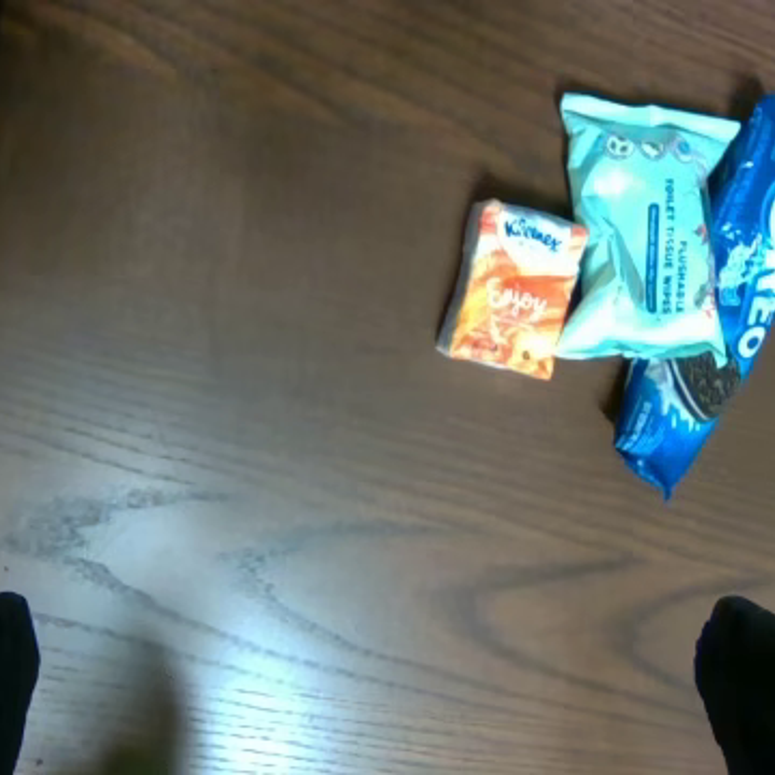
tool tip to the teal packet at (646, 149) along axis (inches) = 10.1
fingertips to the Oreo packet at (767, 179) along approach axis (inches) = 10.4
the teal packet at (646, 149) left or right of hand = right
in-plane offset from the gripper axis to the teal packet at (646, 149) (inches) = right: 5.0 and up: 1.2
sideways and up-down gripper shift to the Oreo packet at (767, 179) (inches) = right: 7.5 and up: 0.7
